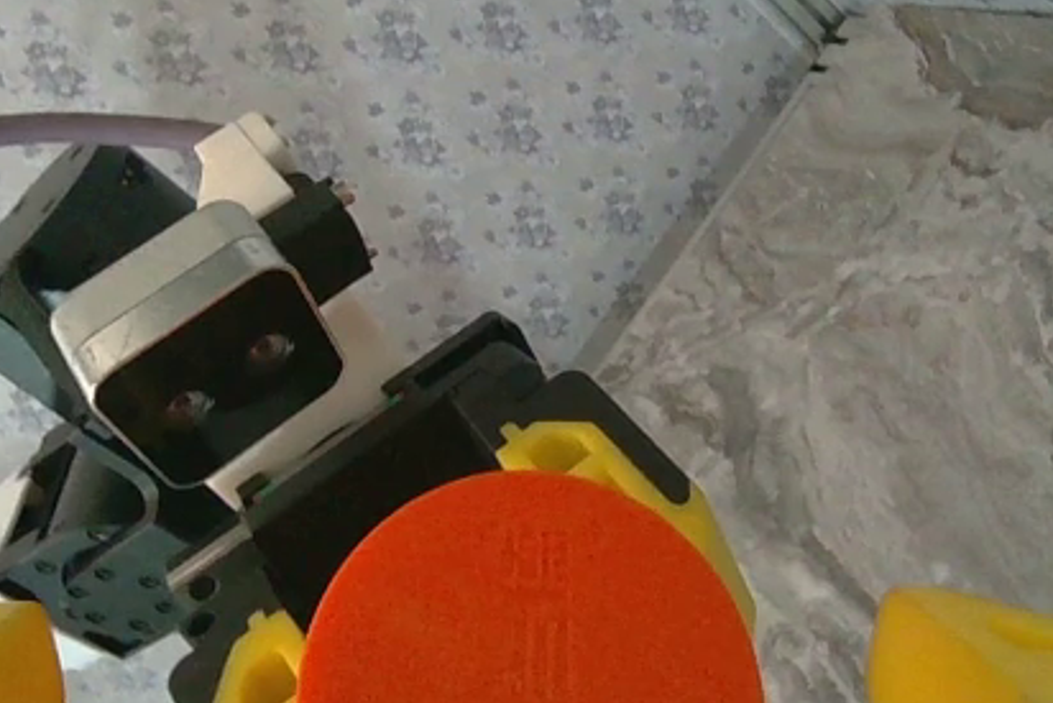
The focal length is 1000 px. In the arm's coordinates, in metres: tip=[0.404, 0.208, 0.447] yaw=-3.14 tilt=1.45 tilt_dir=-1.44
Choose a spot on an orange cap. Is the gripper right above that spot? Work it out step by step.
Orange cap: at (532, 686)
Going straight down, the gripper lands at: (464, 644)
Error right in the image ≈ 0.010 m
Error up in the image ≈ -0.011 m
Image right, in the arm's axes = (cos(yaw), sin(yaw)) = (cos(-3.14), sin(-3.14)) = (-1.000, -0.002)
Image up, in the arm's axes = (-sin(yaw), cos(yaw)) = (0.002, -1.000)
Move = error right · image right + error up · image up = 0.010 · (-1.000, -0.002) + (-0.011) · (0.002, -1.000) = (-0.010, 0.011) m
Goal = tip + move = (0.404, 0.208) + (-0.010, 0.011) = (0.394, 0.219) m
Length of the move = √((-0.010)² + 0.011²) = 0.015 m
Lined up (within 0.02 m)? 0.015 < 0.02, so yes
